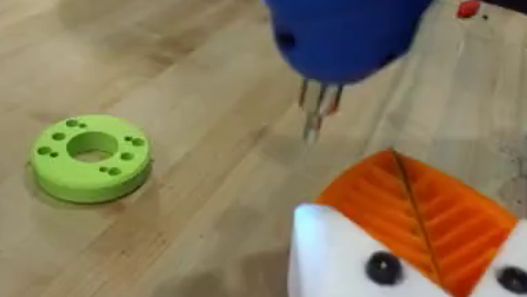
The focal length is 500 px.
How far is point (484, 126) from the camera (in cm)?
55.5
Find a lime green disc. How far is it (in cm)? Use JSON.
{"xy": [90, 154], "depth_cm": 41.0}
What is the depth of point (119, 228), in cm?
35.7
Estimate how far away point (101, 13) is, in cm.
61.9
